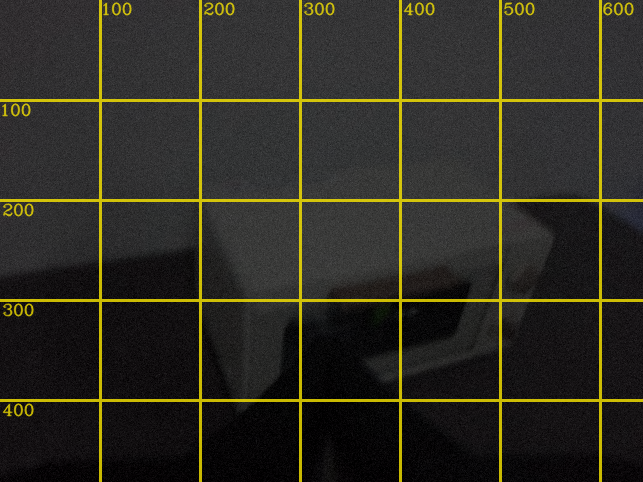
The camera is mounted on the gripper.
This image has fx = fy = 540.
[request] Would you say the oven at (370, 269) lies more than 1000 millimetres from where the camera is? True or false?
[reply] false
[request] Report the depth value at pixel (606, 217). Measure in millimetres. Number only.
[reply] 1097
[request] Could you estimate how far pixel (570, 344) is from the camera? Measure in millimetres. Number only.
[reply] 763
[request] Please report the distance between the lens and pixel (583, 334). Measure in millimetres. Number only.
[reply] 785
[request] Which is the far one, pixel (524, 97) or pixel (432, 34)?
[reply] pixel (524, 97)
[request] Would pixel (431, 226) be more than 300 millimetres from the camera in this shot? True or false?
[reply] true
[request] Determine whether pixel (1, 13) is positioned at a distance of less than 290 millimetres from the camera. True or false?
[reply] false
